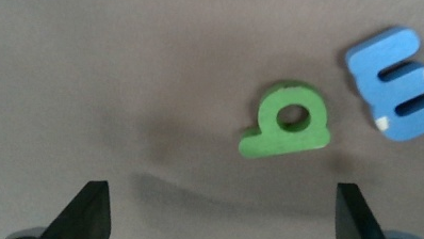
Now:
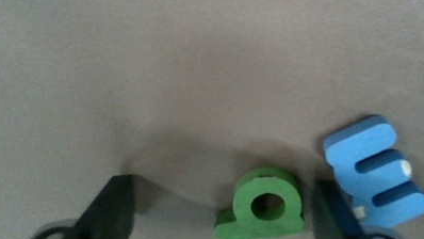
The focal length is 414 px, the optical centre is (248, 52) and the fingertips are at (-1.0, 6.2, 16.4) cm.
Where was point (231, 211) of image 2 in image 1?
[256, 125]
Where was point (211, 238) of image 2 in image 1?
[235, 157]
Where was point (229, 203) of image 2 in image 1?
[254, 117]
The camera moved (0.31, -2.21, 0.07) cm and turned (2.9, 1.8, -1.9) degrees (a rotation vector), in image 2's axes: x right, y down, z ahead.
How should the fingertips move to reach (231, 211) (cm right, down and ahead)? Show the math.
Same point in image 1: (256, 125)
Lens distortion: small
Without the rotation = (256, 125) rotated by (-2.9, -1.8, 1.9) degrees = (240, 147)
Disparity in y = 147 - 211 = -64 px
Pixels from centre = 147 - 52 = 95 px
Depth = (focal length * move down - pixels from centre * move ahead) / disparity = (414 * (-2.21) - 95 * 0.07) / (-64) = (-914.94 - 6.65) / (-64) = -921.59 / (-64) = 14.4 cm
Right of the camera = (x - centre x) * depth / focal length = (231 - 248) * 14.4 / 414 = -0.6 cm
Down from the camera = (y - centre y) * depth / focal length = (211 - 52) * 14.4 / 414 = 5.5 cm
From the fingertips = (right, down, depth) - fingertips = (-0.6, 5.5, 14.4) - (-1.0, 6.2, 16.4) = (0.4, -0.7, -2.0) cm
If I closed now, would that point be between the fingertips? yes
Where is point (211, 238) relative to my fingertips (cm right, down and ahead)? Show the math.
Same point in image 1: (235, 157)
Lens distortion: small
Without the rotation = (235, 157) rotated by (-2.9, -1.8, 1.9) degrees = (218, 179)
Disparity in y = 179 - 238 = -59 px
Pixels from centre = 179 - 52 = 127 px
Depth = (focal length * move down - pixels from centre * move ahead) / disparity = (414 * (-2.21) - 127 * 0.07) / (-59) = (-914.94 - 8.89) / (-59) = -923.83 / (-59) = 15.7 cm
Right of the camera = (x - centre x) * depth / focal length = (211 - 248) * 15.7 / 414 = -1.4 cm
Down from the camera = (y - centre y) * depth / focal length = (238 - 52) * 15.7 / 414 = 7.1 cm
From the fingertips = (right, down, depth) - fingertips = (-1.4, 7.1, 15.7) - (-1.0, 6.2, 16.4) = (-0.4, 0.9, -0.7) cm
If I closed now, would that point be between the fingertips? yes
